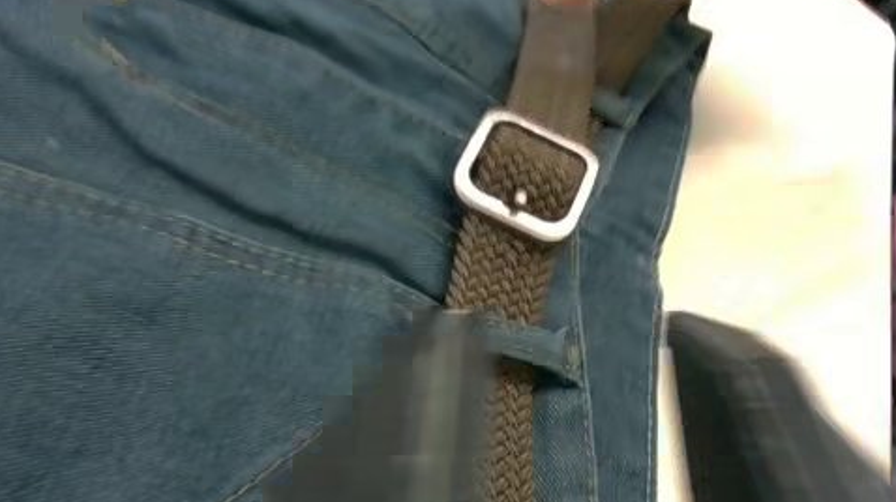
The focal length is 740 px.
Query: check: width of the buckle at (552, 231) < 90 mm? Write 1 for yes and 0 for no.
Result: 1
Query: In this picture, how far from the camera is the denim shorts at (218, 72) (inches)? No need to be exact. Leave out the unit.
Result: 8
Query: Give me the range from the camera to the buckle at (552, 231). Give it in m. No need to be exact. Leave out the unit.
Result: 0.21
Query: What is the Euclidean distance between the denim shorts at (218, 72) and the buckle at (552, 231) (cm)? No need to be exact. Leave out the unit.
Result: 10
